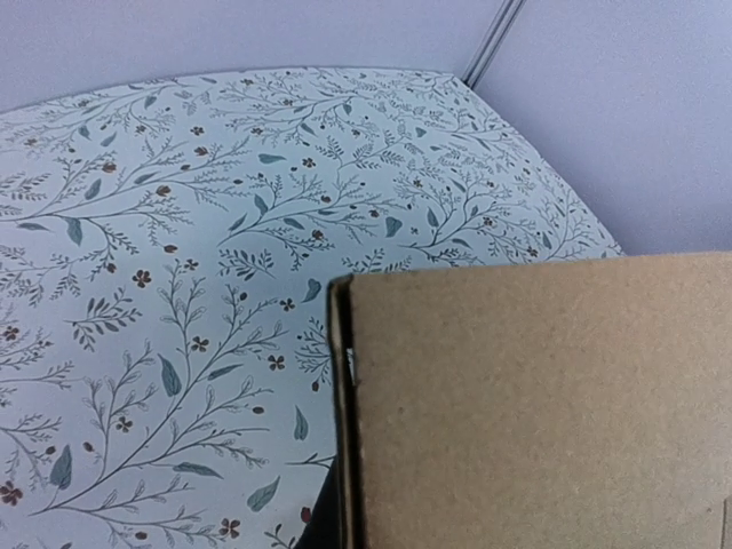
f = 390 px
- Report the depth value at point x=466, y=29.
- 27.5 in
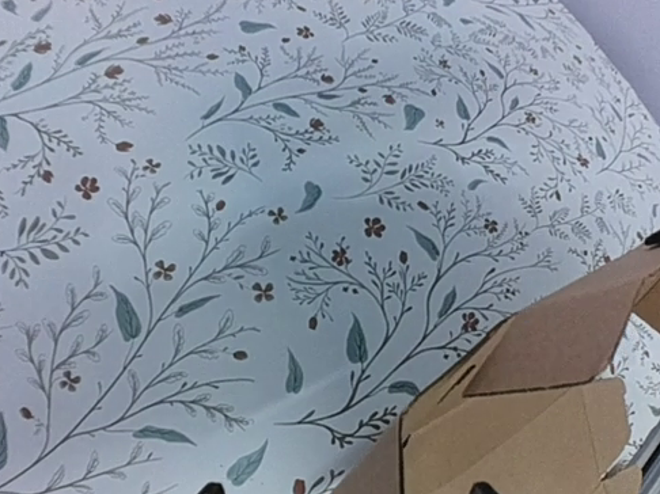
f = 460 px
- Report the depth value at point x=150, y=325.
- 10.0 in
